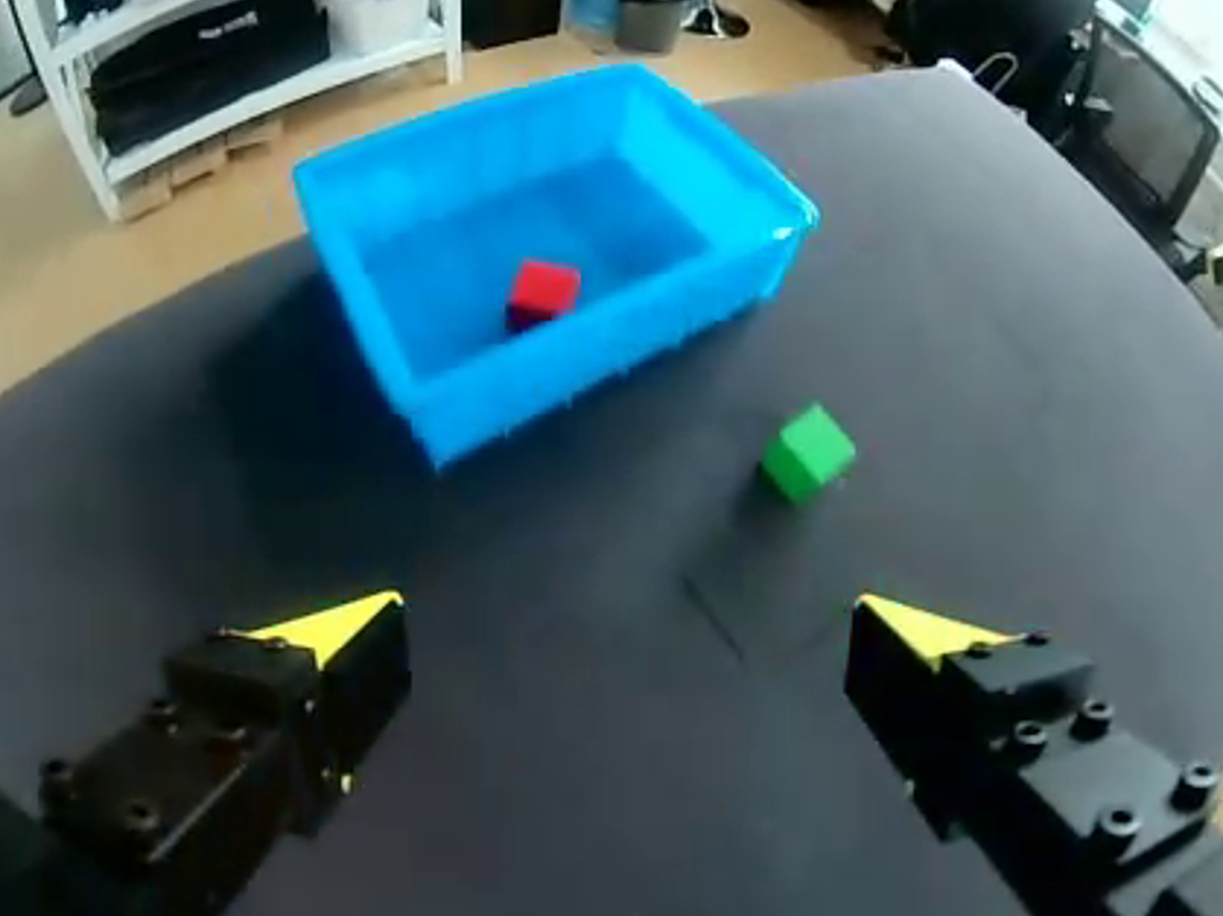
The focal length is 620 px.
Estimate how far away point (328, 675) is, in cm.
7.5
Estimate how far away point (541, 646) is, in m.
0.238
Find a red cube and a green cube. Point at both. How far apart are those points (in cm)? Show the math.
Red cube: at (541, 290), depth ≈ 29.5 cm
Green cube: at (809, 450), depth ≈ 27.2 cm
Gap in the image plane ≈ 14.6 cm
Depth gap = 29.5 − 27.2 = 2.3 cm
Distance = √(gap in the image plane² + depth gap²) = √(14.6² + 2.3²) = 14.8 cm
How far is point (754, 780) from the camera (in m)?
0.215
